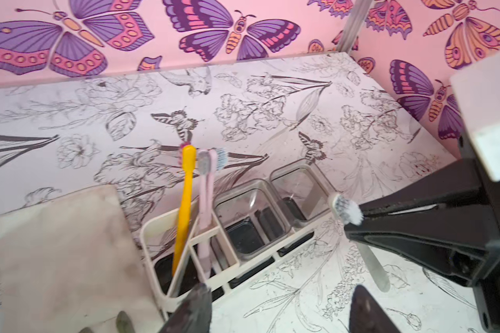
Query: how much do we shift the wrist sideways to center the fingers on the yellow brush
Result: Left: 0.083m
Query: how far ahead of the gripper tips is the yellow brush along its axis
Result: Approx. 0.149m
